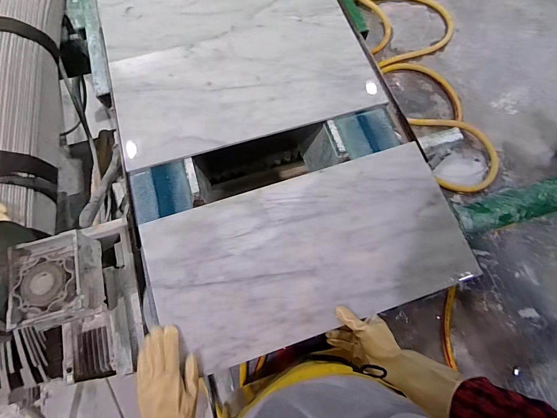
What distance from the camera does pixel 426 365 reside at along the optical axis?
1.551ft

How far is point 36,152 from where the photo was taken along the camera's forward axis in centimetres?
80.0

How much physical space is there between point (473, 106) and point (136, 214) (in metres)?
1.753

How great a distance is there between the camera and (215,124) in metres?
0.719

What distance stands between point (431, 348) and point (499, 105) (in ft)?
4.108

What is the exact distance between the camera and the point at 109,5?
0.833 m

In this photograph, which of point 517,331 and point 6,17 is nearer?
point 6,17

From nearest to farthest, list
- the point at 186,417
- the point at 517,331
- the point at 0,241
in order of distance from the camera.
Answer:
the point at 186,417
the point at 0,241
the point at 517,331

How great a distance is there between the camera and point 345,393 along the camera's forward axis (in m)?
0.377

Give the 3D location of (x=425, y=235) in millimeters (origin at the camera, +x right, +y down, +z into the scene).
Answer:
(285, 51, 631)

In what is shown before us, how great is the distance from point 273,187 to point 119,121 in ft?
1.227

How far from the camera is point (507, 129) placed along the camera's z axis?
5.388ft

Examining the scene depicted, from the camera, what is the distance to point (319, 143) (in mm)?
861

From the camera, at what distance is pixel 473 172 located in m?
1.569

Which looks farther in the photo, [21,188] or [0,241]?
[21,188]

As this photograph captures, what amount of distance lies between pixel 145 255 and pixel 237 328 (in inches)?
8.68

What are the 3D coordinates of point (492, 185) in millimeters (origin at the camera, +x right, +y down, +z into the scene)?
(983, -106, 1494)

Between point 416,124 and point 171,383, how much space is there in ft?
5.140

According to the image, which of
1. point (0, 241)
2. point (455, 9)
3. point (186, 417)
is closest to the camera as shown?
point (186, 417)

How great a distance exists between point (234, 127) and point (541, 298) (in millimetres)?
1457

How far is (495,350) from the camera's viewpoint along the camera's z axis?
125.4 centimetres

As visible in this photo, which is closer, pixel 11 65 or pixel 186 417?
pixel 186 417

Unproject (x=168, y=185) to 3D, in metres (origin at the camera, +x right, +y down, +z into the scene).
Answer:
(-0.230, -0.049, 0.683)
